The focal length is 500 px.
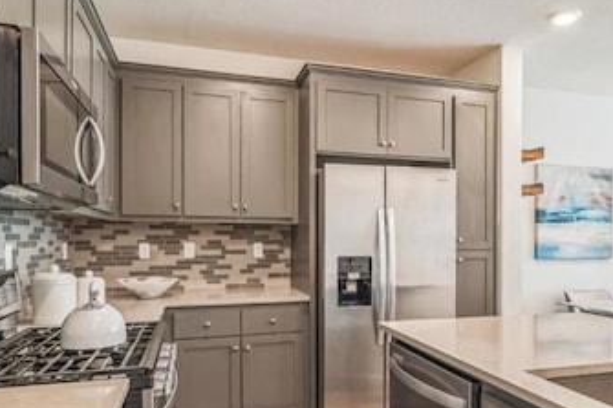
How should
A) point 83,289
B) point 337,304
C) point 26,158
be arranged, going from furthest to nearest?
1. point 337,304
2. point 83,289
3. point 26,158

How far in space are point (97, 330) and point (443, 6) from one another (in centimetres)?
251

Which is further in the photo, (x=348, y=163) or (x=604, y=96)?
(x=604, y=96)

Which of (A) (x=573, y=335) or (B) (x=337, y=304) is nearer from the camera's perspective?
(A) (x=573, y=335)

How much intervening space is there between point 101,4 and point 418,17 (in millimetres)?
1864

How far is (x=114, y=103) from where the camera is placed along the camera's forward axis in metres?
3.17

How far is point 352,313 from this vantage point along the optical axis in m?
3.05

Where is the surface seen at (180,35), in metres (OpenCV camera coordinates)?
(-0.81, -1.11, 3.48)

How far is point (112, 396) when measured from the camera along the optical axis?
1.24m

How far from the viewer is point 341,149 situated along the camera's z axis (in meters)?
3.23

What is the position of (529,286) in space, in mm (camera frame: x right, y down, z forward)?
(2127, 781, 4467)

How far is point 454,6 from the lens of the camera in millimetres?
2916

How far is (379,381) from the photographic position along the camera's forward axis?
306 cm

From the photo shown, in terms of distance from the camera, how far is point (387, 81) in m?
3.34

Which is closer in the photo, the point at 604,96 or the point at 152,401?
the point at 152,401

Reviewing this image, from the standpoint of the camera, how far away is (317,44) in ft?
11.7

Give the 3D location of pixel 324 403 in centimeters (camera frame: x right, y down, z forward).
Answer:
(12, 123, 299)

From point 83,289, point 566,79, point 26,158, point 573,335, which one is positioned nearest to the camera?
point 26,158

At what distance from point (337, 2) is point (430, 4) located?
1.78 ft

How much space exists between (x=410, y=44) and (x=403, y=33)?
8.5 inches

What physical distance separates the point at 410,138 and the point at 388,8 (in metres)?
0.83

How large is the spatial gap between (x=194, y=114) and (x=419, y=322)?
2064 mm

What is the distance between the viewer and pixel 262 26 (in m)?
3.29
